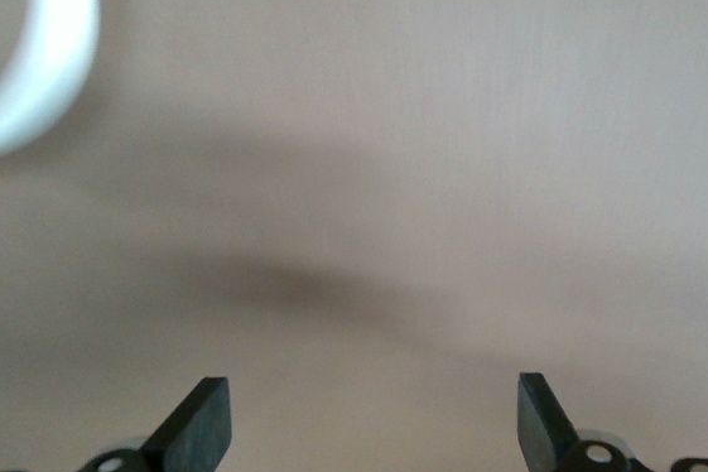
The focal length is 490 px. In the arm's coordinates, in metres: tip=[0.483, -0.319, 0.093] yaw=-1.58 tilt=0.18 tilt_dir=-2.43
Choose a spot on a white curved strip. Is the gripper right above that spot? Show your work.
White curved strip: pixel (44, 75)
Spot straight below the gripper: (364, 277)
Error right in the picture ≈ -0.132 m
Error up in the picture ≈ 0.107 m
Picture right, in the arm's axes = (cos(yaw), sin(yaw)) = (cos(-1.58), sin(-1.58)) = (-0.009, -1.000)
Picture up, in the arm's axes = (-sin(yaw), cos(yaw)) = (1.000, -0.009)
Move = error right * picture right + error up * picture up = -0.132 * (-0.009, -1.000) + 0.107 * (1.000, -0.009) = (0.108, 0.131) m
New position = tip + move = (0.483, -0.319) + (0.108, 0.131) = (0.591, -0.188) m
Distance to move = sqrt(0.108^2 + 0.131^2) = 0.170 m
Lined up (within 0.02 m)? 0.170 >= 0.02, so no
